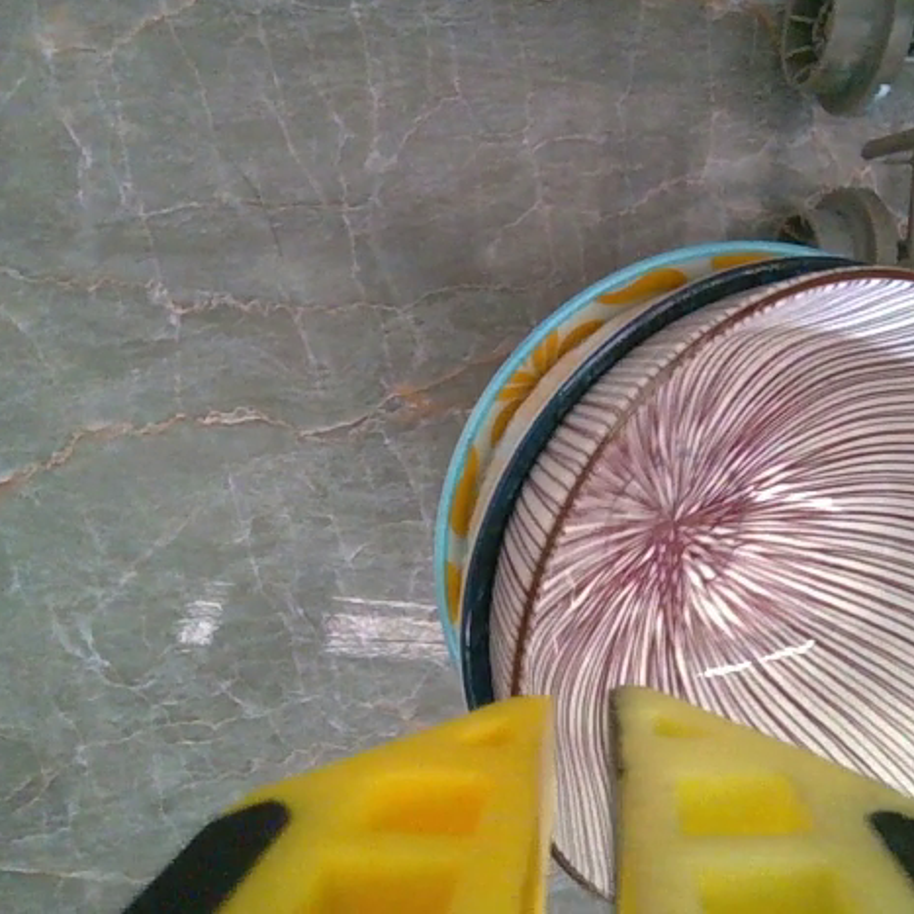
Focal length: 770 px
### If the gripper sweeps from the far left of the camera view to the far right, does it pass the rack wheel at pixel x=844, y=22 after or before passing its current position?
(A) after
(B) before
A

### If the photo were rotated a quarter turn counterclockwise, would the rack wheel end up nearer the bottom or top?
(A) bottom
(B) top
B

